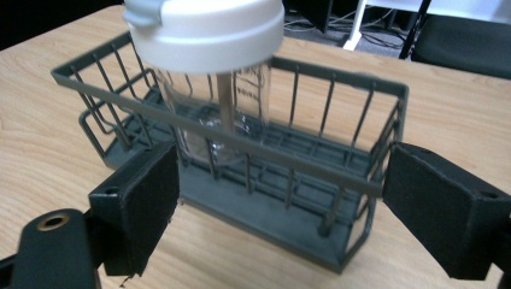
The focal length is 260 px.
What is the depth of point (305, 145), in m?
0.231
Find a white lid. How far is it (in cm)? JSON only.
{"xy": [207, 36], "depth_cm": 11.1}
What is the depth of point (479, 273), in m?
0.065
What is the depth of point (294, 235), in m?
0.190
